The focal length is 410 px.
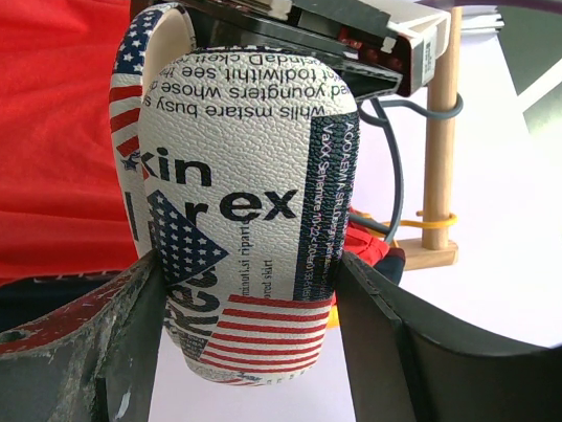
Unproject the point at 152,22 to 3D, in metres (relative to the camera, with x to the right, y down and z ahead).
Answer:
(-0.037, -0.053, 0.114)

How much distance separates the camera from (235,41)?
0.447 feet

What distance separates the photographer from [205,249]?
119 mm

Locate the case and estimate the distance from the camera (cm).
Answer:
[235, 190], 10.7 cm

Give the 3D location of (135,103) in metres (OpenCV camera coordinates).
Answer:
(-0.040, -0.029, 0.110)

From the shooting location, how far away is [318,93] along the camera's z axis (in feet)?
0.321

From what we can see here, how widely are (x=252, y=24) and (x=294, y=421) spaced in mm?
636

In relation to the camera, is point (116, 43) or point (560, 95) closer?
point (116, 43)

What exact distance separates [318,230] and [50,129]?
29.7 cm

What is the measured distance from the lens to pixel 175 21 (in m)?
0.122

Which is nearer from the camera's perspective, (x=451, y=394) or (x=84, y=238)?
(x=451, y=394)

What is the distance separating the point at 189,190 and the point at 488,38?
0.932 meters

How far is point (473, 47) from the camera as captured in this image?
83.6 centimetres

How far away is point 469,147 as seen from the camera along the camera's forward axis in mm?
780

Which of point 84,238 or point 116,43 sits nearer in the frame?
point 84,238

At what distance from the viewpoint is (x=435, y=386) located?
68 mm

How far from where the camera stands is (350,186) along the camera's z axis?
11.7 centimetres

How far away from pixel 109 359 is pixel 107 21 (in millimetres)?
415
